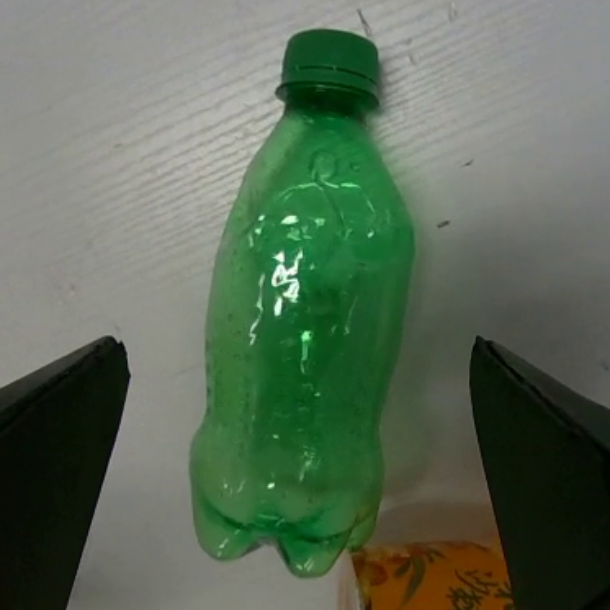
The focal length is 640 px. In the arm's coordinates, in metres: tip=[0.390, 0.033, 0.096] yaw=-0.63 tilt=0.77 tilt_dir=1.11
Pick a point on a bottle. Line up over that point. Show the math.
Bottle: at (314, 259)
Spot straight below the gripper: (317, 332)
Error right in the image ≈ -0.001 m
Error up in the image ≈ 0.020 m
Image right, in the arm's axes = (cos(yaw), sin(yaw)) = (cos(-0.63), sin(-0.63)) = (0.808, -0.589)
Image up, in the arm's axes = (-sin(yaw), cos(yaw)) = (0.589, 0.808)
Move = error right × image right + error up × image up = -0.001 × (0.808, -0.589) + 0.020 × (0.589, 0.808) = (0.011, 0.017) m
Target = tip + move = (0.390, 0.033) + (0.011, 0.017) = (0.401, 0.050) m
Distance to move = √(0.011² + 0.017²) = 0.02025 m
Lined up before moving (within 0.02 m)? 0.02025 ≥ 0.02, so no
